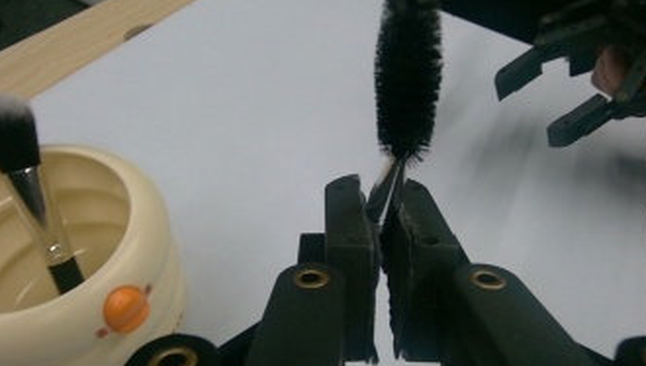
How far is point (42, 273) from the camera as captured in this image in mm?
250

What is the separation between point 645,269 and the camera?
32.9 cm

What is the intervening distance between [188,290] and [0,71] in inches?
11.76

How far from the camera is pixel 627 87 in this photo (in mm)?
268

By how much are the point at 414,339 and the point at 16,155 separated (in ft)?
0.602

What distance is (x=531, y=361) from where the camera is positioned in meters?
0.053

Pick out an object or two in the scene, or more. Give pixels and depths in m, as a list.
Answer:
- cup (38, 280): 0.248 m
- makeup brush (18, 171): 0.185 m

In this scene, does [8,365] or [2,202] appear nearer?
[8,365]

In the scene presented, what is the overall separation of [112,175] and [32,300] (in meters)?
0.105

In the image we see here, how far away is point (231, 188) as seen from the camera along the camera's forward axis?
0.323 m

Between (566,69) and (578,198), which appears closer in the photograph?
(578,198)

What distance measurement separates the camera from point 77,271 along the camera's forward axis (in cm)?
20.5

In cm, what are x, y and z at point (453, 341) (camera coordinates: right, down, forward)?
(2.2, 2.7, 7.1)

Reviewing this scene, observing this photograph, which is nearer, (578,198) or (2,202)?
(2,202)

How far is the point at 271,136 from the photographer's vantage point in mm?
363

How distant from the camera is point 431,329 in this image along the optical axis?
0.081 metres

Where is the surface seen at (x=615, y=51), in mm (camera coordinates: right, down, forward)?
(225, -101, 318)

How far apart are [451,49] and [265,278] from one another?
35.0 centimetres
